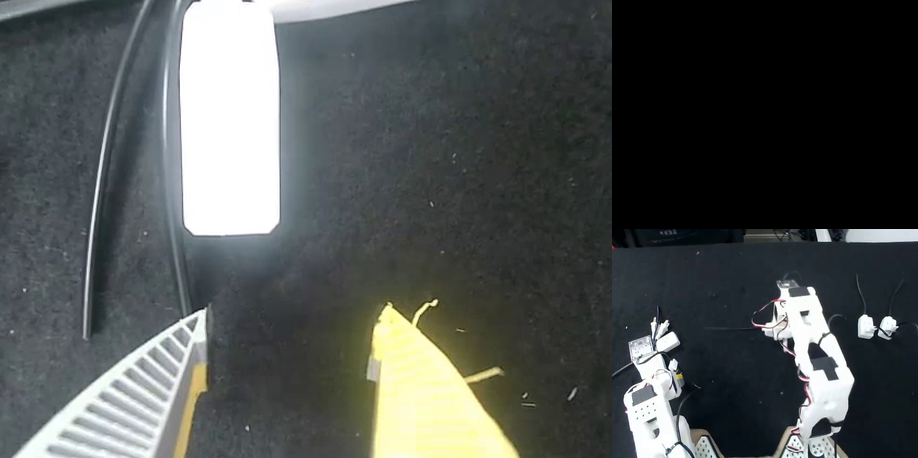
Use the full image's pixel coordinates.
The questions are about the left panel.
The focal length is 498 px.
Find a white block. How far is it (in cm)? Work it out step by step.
Pixel: (229, 121)
Endpoints: (181, 117), (279, 117)
Apparent size = 279 - 181 = 98 px
Real size ≈ 2.1 cm
Depth = focal length × real size / apparent size = 498 × 2.1 / 98 = 10.7 cm
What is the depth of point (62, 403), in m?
0.14
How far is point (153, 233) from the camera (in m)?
0.14
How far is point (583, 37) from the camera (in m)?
0.13
